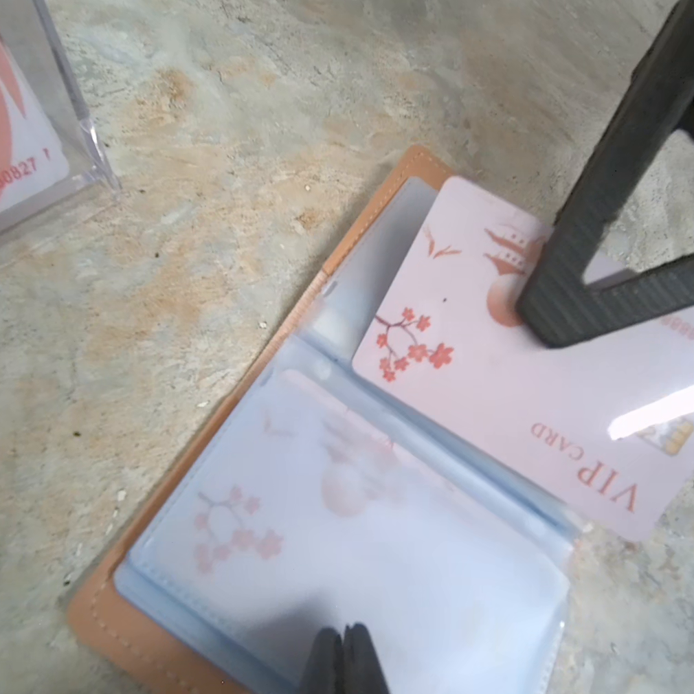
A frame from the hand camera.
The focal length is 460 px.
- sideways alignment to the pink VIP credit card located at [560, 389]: 2.1 in to the right
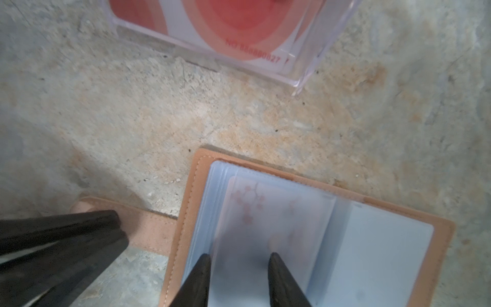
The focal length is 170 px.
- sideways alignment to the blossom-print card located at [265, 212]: 0.6 in to the right
